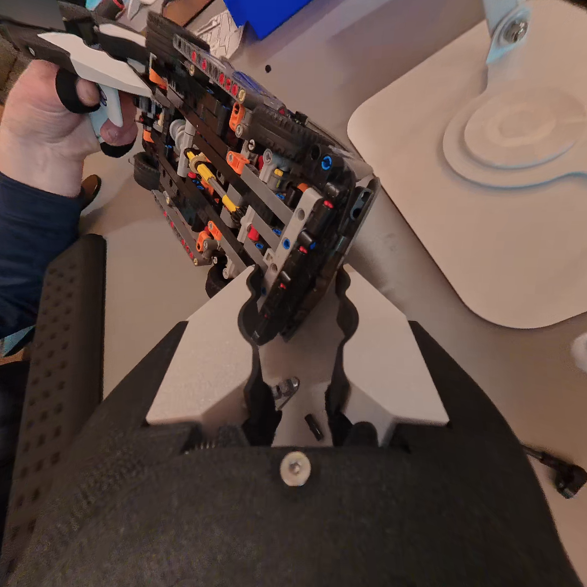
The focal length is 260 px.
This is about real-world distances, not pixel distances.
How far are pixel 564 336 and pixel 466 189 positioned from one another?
0.103 m

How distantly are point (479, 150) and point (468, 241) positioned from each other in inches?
2.47

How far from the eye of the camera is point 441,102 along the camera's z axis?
0.652 feet

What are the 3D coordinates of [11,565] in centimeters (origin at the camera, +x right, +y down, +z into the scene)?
(-22.6, 21.8, 21.6)

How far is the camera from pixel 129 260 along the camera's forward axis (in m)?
0.320

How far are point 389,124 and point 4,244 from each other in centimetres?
46.8

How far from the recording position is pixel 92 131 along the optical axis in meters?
0.309

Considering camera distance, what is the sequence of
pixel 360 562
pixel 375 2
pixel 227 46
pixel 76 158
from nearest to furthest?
pixel 360 562, pixel 375 2, pixel 76 158, pixel 227 46

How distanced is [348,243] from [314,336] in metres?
0.090

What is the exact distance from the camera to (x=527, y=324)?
13.6 centimetres

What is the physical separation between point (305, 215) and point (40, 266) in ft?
1.420

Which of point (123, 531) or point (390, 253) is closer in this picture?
point (123, 531)

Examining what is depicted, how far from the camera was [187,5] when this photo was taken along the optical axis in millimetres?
457

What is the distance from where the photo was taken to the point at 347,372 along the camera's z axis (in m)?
0.073

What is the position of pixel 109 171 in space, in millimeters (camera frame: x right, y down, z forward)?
(-297, -197, 423)

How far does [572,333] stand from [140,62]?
401mm

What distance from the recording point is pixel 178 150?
20.6 cm

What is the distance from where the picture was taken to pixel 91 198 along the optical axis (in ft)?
1.359

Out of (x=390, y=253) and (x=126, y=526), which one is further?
(x=390, y=253)

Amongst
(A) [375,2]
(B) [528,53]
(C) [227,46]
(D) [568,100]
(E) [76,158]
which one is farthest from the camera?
(C) [227,46]

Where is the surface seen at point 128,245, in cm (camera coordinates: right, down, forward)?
(-20.7, -6.1, 33.2)

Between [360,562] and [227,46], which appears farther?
[227,46]

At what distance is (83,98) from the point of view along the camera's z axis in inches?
9.39
